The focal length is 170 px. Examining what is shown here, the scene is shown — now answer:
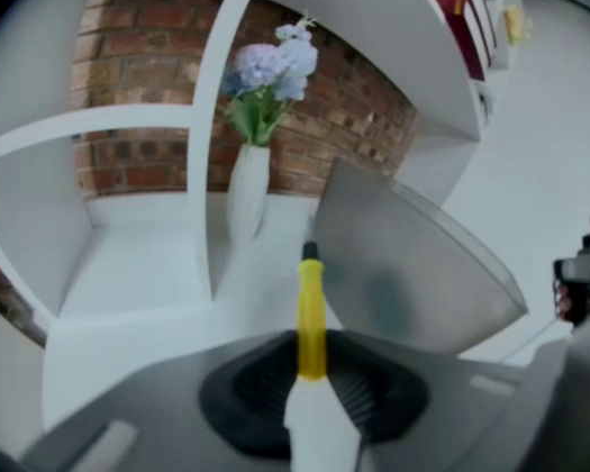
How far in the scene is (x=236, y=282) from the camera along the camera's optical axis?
0.967ft

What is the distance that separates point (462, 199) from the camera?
419 mm

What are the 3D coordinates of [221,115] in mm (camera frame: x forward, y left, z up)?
(335, 170, 277)

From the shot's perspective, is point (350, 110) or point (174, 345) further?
point (350, 110)

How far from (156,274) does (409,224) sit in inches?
14.79

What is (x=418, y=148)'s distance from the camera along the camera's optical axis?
1.737ft

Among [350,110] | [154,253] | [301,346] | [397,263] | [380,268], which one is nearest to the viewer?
[301,346]

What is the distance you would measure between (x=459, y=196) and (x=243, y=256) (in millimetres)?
698

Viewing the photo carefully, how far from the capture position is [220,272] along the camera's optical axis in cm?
30.1

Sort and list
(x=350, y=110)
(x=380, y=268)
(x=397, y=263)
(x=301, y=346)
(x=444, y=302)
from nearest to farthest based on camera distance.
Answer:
(x=301, y=346) → (x=444, y=302) → (x=397, y=263) → (x=380, y=268) → (x=350, y=110)

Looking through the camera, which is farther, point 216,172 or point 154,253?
point 216,172

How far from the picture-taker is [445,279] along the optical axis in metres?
0.126

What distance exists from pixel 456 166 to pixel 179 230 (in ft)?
2.754

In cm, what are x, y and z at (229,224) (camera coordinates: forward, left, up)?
(34.2, 13.4, 2.5)

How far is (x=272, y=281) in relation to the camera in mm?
321

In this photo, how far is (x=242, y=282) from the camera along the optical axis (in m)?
0.298

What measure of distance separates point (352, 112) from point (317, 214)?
1.287 feet

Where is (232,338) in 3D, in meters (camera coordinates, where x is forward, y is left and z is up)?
(0.214, 0.094, -0.147)

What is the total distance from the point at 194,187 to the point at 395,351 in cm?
18.3

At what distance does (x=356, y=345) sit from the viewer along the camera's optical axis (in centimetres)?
6.8

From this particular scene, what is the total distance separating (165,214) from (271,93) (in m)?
0.326

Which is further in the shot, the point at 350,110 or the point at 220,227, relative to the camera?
the point at 350,110

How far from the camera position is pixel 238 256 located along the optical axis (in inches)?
13.61
